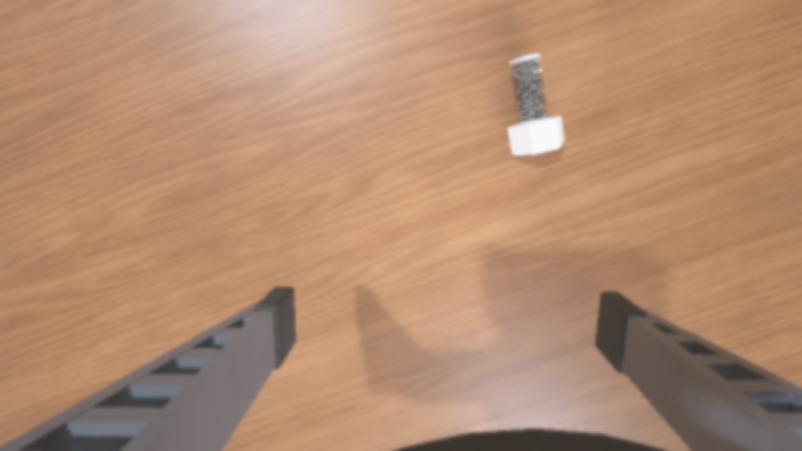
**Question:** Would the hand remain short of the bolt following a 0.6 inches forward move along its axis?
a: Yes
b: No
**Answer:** a

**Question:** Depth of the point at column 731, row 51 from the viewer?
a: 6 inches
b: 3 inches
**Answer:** a

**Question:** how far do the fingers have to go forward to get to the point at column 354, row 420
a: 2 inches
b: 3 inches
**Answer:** a

